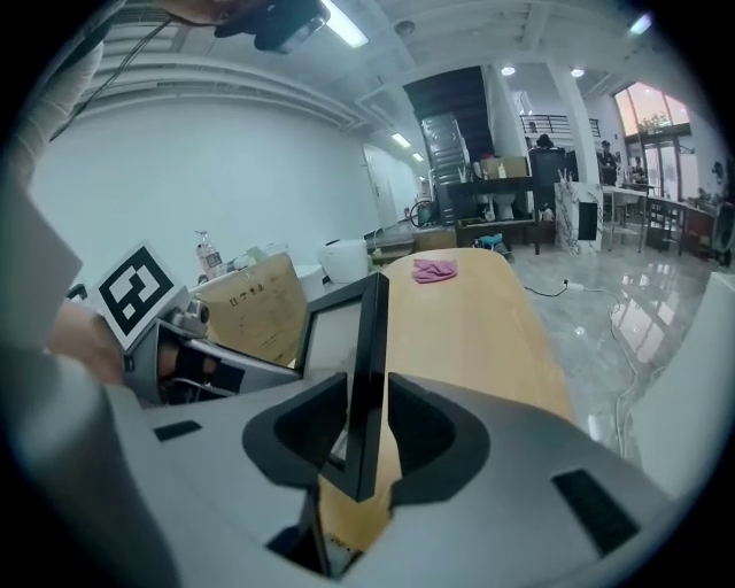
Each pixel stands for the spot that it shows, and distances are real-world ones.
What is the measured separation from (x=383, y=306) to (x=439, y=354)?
0.228 meters

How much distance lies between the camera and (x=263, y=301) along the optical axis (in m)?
0.821

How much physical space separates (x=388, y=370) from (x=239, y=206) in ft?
6.080

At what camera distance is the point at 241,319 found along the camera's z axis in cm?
73.1

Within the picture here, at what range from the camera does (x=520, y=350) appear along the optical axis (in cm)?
22.4

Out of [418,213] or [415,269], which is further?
[418,213]

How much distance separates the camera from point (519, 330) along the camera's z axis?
0.261 metres

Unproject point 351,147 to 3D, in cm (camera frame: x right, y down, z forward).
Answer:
(-24.5, -287.4, 279.5)

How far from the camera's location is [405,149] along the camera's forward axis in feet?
14.561

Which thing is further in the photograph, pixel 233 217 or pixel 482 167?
pixel 482 167

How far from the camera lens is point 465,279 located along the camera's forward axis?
19.35 inches

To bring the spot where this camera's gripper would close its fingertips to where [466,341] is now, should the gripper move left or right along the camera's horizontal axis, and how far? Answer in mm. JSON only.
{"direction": "right", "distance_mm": 195}

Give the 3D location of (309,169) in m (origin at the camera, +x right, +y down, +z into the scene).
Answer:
(-0.742, -1.690, 1.989)

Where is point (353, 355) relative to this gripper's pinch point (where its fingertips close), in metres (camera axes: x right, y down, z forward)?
(-0.001, -0.012, 0.006)

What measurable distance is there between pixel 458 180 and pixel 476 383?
107.73 inches

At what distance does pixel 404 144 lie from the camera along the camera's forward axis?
3.758m

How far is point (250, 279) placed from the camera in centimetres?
77.3

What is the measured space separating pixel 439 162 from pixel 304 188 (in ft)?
6.197

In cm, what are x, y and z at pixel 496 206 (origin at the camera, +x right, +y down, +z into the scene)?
(183.3, -122.9, 191.7)

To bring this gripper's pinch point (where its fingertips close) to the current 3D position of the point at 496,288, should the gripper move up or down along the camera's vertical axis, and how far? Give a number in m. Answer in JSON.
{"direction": "up", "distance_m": 0.068}

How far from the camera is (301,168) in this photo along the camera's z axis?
73.91 inches

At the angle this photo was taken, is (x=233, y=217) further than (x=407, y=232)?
No

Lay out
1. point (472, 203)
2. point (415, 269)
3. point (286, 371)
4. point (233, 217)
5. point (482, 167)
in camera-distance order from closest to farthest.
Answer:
point (286, 371) < point (415, 269) < point (233, 217) < point (482, 167) < point (472, 203)

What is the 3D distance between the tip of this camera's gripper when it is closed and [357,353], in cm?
1.6

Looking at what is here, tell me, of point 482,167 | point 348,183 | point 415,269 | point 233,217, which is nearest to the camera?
point 415,269

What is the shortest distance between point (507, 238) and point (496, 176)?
2.626ft

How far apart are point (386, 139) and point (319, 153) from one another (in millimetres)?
2710
